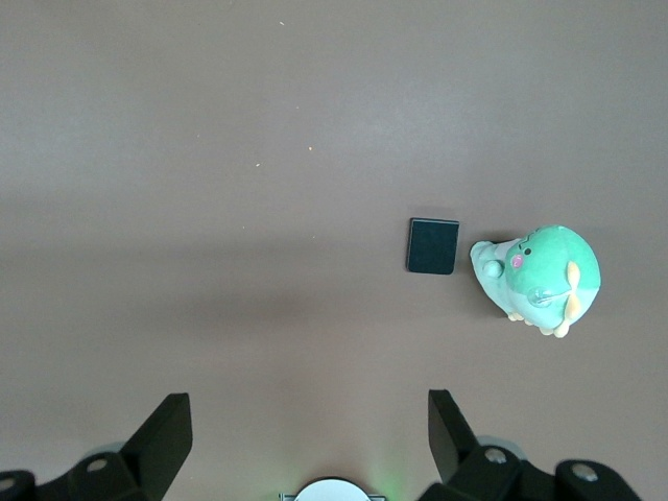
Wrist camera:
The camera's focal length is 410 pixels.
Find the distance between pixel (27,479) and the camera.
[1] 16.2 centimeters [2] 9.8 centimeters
[2]
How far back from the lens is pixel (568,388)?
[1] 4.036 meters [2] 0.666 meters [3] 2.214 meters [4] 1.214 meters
[2]
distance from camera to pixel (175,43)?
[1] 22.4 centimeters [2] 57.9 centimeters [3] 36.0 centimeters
[2]
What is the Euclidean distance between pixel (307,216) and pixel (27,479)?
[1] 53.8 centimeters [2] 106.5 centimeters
[1]
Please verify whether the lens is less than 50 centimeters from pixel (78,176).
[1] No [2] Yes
[1]
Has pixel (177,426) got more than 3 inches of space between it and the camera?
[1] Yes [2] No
[1]
